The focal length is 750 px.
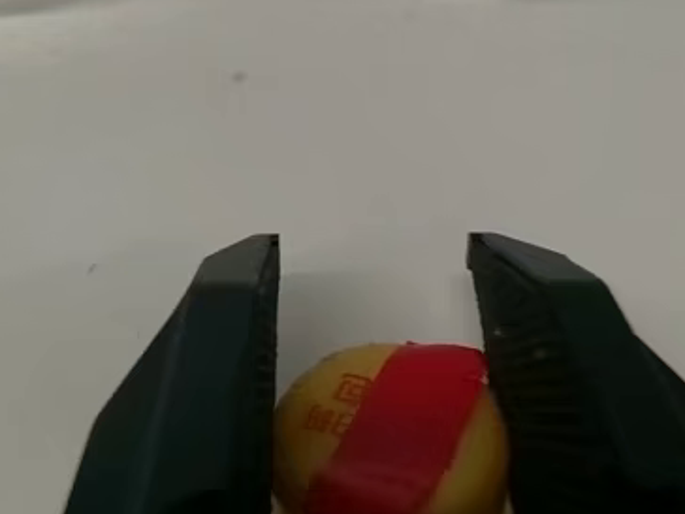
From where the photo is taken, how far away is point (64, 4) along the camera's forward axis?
5.48 inches

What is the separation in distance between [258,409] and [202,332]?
0.033 ft

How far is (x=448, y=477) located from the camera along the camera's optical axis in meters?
0.078

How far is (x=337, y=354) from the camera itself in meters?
0.096

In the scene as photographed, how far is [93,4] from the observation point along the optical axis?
0.459ft

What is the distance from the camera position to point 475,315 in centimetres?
10.4

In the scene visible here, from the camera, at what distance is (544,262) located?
9.0cm

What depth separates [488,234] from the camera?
0.104 metres

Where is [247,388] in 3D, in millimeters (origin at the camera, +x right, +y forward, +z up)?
(-9, 67, -12)

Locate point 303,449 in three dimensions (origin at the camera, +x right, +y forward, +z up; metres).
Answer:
(-0.004, 0.082, -0.021)

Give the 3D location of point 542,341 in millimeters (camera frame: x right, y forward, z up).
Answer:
(20, 79, -9)

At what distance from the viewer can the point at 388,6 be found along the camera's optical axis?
14.8cm

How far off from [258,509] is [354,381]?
20mm

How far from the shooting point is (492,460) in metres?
0.081

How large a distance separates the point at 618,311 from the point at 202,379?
42 mm
